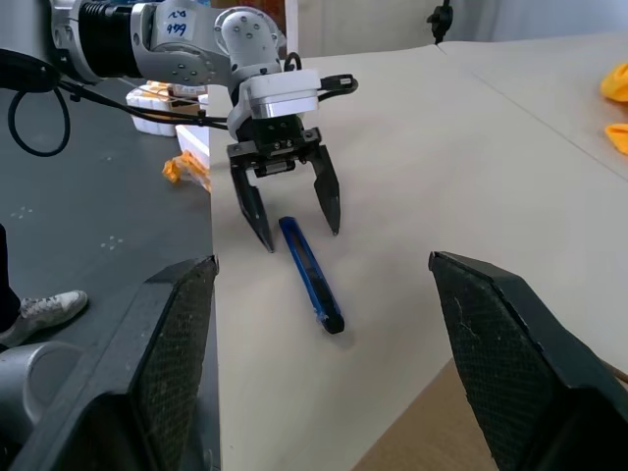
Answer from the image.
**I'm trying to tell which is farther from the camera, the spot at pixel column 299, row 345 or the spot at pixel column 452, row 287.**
The spot at pixel column 299, row 345.

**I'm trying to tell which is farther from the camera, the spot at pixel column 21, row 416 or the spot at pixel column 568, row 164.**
The spot at pixel column 568, row 164.

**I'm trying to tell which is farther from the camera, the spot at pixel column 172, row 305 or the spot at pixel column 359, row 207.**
The spot at pixel column 359, row 207.

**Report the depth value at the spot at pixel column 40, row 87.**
29.4 cm.

